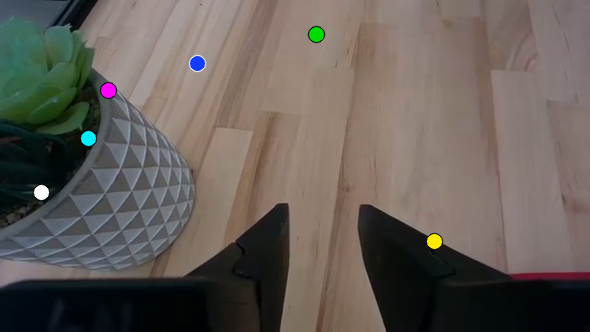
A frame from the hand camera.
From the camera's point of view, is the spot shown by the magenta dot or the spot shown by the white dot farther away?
spot shown by the magenta dot
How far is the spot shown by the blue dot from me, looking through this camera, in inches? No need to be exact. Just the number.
14
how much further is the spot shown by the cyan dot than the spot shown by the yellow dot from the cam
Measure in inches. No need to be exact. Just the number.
4
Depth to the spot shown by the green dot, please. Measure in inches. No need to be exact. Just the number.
14
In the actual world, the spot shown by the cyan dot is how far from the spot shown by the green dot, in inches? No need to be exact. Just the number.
11
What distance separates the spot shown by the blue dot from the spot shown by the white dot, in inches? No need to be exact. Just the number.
10
